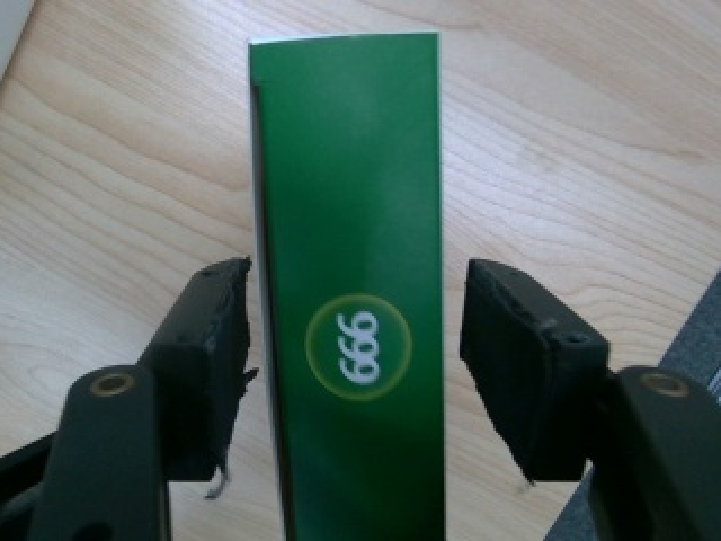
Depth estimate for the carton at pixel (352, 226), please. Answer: It's roughly 8.0cm from the lens.
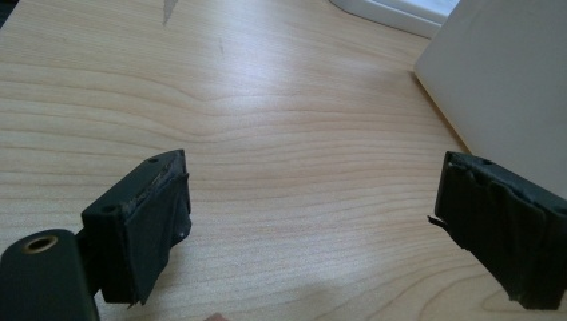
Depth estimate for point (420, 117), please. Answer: It's roughly 22.2cm from the lens.
